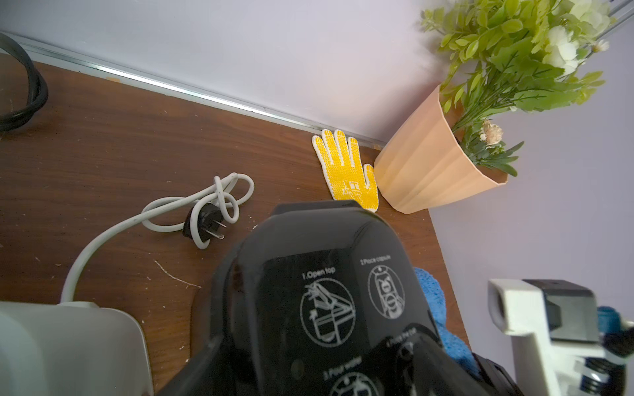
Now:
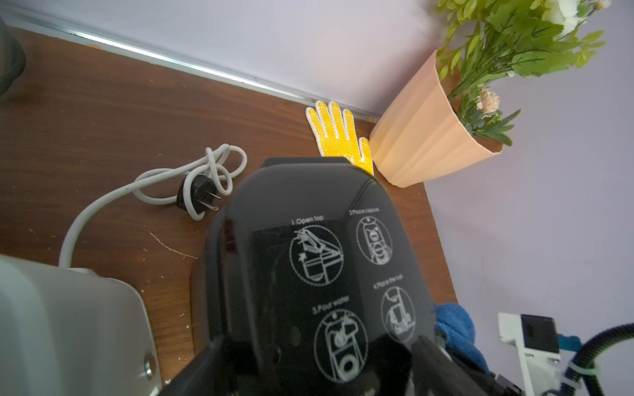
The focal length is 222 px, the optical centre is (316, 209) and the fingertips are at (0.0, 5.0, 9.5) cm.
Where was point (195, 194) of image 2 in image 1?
[202, 223]
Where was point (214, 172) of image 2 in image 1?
[221, 200]
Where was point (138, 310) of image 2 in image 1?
[137, 344]
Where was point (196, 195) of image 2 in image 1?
[203, 224]
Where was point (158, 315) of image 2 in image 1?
[157, 348]
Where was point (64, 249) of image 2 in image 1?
[69, 281]
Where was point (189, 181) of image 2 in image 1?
[197, 209]
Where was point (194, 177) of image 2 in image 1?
[202, 206]
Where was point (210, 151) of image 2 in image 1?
[219, 180]
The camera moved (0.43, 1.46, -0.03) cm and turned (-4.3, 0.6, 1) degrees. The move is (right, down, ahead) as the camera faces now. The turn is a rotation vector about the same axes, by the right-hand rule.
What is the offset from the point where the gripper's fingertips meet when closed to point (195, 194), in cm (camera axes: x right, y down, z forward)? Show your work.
Match in image 1: (202, 223)
Lens distortion: small, but non-square pixels can throw off triangulation
Depth ≈ 25.7 cm
Right of the camera ≈ -14.1 cm
Down from the camera ≈ -1.6 cm
From the fingertips = (right, down, depth) - fingertips = (-14.1, -1.6, 25.7) - (0.0, 5.0, 9.5) = (-14.1, -6.6, 16.2) cm
Between the fingers? no
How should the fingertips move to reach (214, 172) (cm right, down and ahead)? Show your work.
Match in image 1: (221, 200)
Lens distortion: small, but non-square pixels can throw off triangulation
Depth ≈ 26.9 cm
Right of the camera ≈ -12.4 cm
Down from the camera ≈ -4.2 cm
From the fingertips = (right, down, depth) - fingertips = (-12.4, -4.2, 26.9) - (0.0, 5.0, 9.5) = (-12.4, -9.2, 17.4) cm
Between the fingers? no
